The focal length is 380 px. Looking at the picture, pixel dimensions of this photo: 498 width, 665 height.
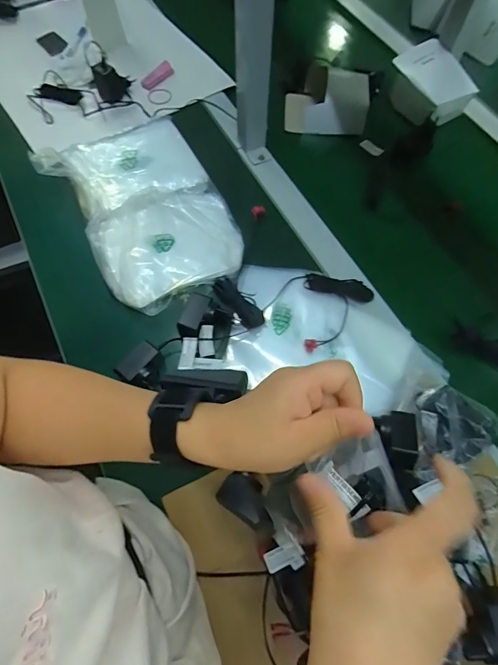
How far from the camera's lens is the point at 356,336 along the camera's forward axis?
1.749 ft

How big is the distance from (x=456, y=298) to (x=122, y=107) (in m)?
0.754

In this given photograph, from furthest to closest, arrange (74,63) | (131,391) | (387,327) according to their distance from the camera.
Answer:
(74,63) → (387,327) → (131,391)

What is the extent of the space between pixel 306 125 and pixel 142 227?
394 mm

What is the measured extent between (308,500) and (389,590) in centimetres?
6.5

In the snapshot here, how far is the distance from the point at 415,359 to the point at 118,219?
47.9 cm

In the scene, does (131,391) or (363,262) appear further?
(363,262)

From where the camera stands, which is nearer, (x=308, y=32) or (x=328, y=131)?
(x=328, y=131)

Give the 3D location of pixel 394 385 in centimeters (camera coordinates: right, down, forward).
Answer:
(19.4, 7.0, 50.1)

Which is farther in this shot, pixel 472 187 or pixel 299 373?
pixel 472 187

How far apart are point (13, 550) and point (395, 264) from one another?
74.3 cm

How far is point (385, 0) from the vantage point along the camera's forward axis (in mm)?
1031

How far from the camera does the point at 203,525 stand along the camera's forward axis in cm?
44.3

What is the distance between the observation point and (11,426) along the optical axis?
10.99 inches

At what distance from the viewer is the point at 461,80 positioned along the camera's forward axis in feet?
2.311

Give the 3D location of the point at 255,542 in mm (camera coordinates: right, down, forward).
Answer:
(7, 239, 428)

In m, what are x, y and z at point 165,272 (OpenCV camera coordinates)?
(-0.123, -0.088, 0.554)

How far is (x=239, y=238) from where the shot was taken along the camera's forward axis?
0.595 meters

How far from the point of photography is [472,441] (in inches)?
17.22

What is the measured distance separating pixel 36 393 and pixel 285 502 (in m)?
0.226

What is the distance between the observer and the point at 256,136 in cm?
67.8

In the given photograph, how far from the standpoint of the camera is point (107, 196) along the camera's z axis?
0.594m

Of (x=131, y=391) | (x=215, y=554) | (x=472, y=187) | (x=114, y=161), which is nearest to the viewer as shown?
(x=131, y=391)
